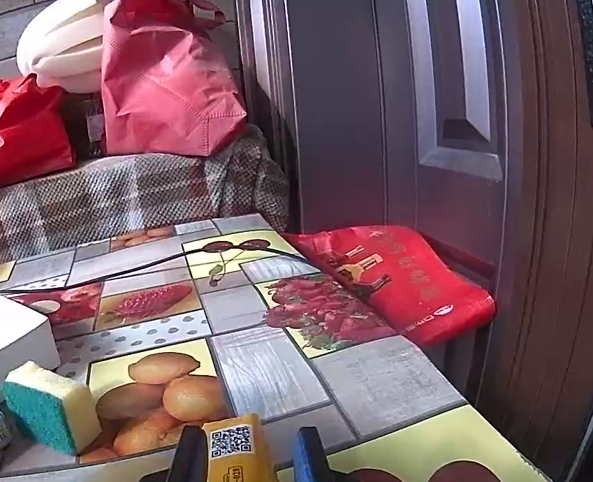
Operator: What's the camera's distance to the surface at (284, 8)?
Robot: 720 mm
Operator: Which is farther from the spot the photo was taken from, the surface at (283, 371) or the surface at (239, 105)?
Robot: The surface at (239, 105)
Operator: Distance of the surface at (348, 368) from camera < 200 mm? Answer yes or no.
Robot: No
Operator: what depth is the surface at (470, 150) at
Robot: 587 mm
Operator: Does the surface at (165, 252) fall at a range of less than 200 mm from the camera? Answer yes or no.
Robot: No
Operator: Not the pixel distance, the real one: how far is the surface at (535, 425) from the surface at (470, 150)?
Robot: 396 mm
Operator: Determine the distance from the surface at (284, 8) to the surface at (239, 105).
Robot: 220 mm
